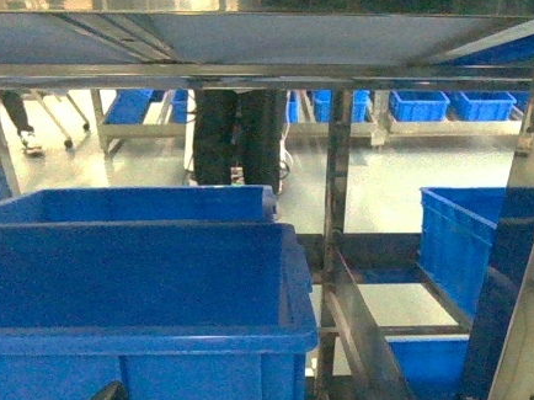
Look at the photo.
the blue box at (20, 356) separation from fingertips = 32.8 cm
